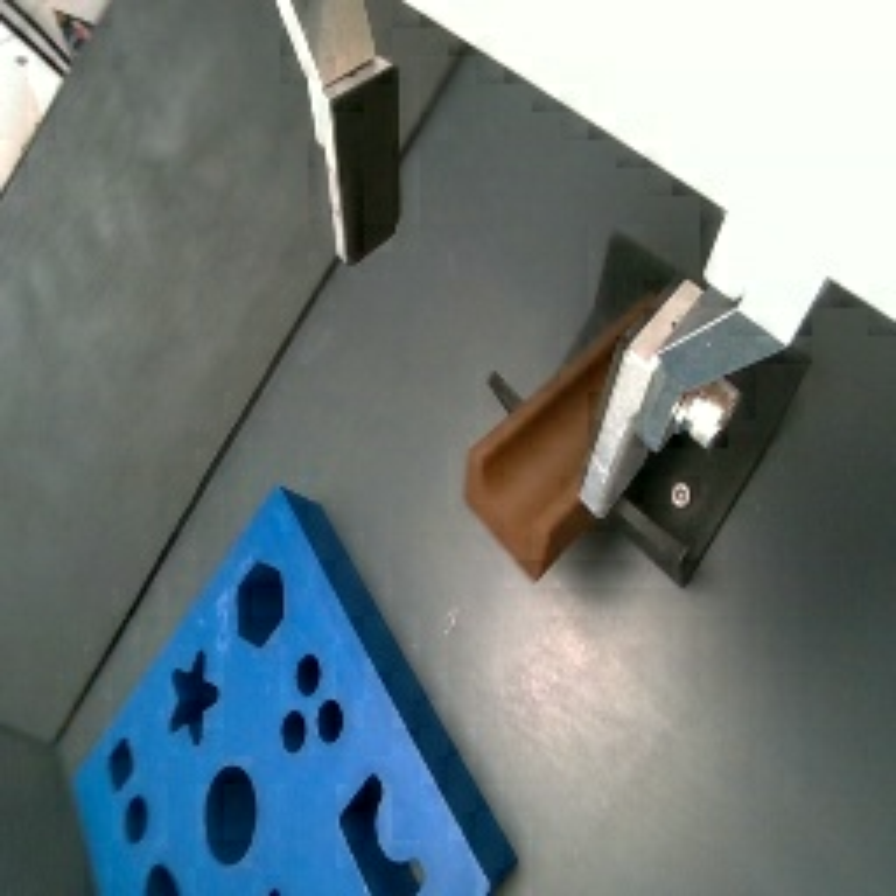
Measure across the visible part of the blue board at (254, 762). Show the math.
True size: about 24.7 cm
Endpoints: (91, 854), (412, 675)
Size in pixels = sqrt((412 - 91)^2 + (854 - 675)^2) = 368 px
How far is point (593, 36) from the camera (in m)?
0.076
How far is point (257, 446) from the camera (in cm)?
46.1
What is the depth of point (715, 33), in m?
0.064
